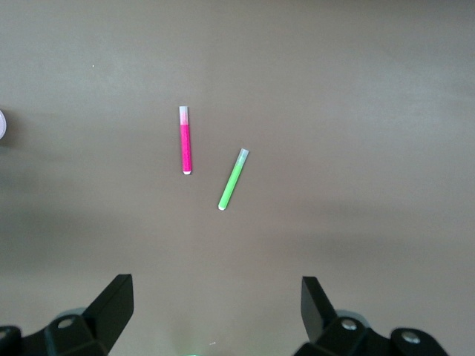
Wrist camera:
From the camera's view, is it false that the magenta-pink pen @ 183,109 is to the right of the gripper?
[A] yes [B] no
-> [A] yes
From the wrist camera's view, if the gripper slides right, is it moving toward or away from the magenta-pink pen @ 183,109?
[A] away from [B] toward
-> [A] away from
